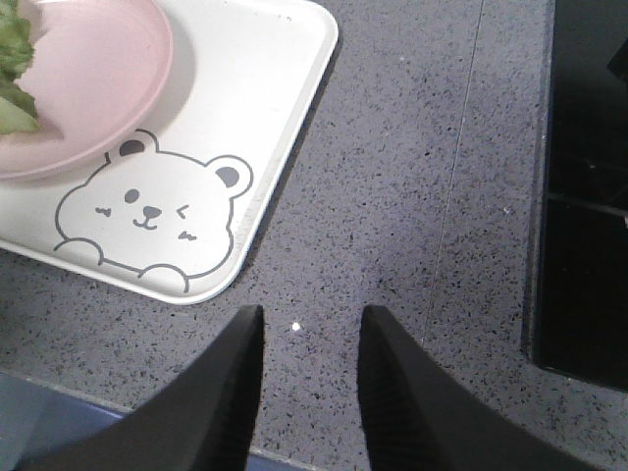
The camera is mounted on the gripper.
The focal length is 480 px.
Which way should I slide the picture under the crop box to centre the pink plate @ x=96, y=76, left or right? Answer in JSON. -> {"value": "right"}
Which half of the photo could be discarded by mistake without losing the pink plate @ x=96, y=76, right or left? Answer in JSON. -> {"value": "right"}
